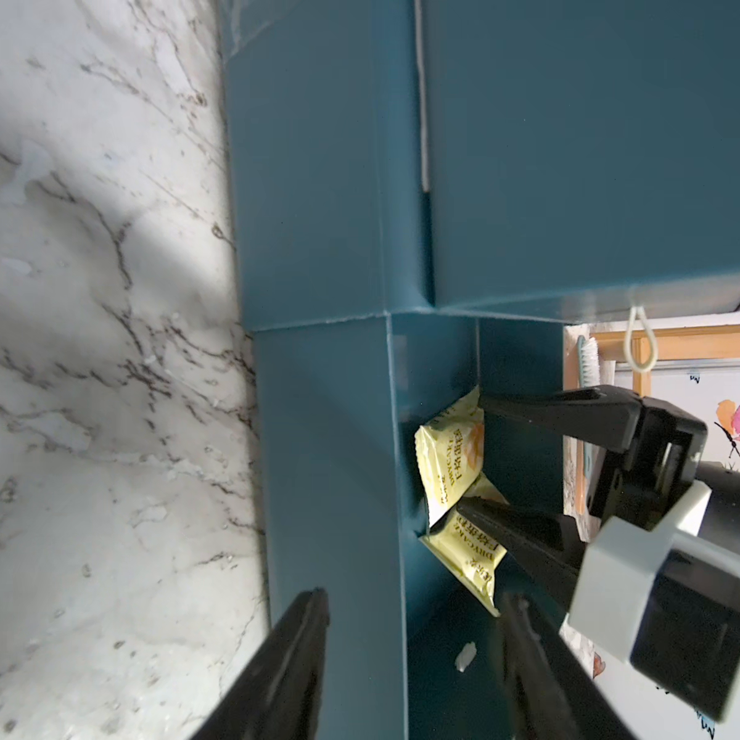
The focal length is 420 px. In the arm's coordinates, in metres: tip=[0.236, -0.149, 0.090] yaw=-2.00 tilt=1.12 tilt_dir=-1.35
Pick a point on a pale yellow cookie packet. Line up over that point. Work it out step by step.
Pale yellow cookie packet: at (451, 440)
Spot straight below the gripper: (210, 558)
Error right in the image ≈ 0.108 m
Error up in the image ≈ 0.032 m
Image right, in the arm's axes = (cos(yaw), sin(yaw)) = (cos(-2.00), sin(-2.00)) = (-0.416, -0.909)
Image up, in the arm's axes = (-sin(yaw), cos(yaw)) = (0.909, -0.416)
Move = error right × image right + error up × image up = 0.108 × (-0.416, -0.909) + 0.032 × (0.909, -0.416) = (-0.016, -0.111) m
Target = tip + move = (0.236, -0.149) + (-0.016, -0.111) = (0.220, -0.260) m
Distance to move = √((-0.016)² + (-0.111)²) = 0.112 m
Lined up before moving (within 0.02 m)? 0.112 ≥ 0.02, so no
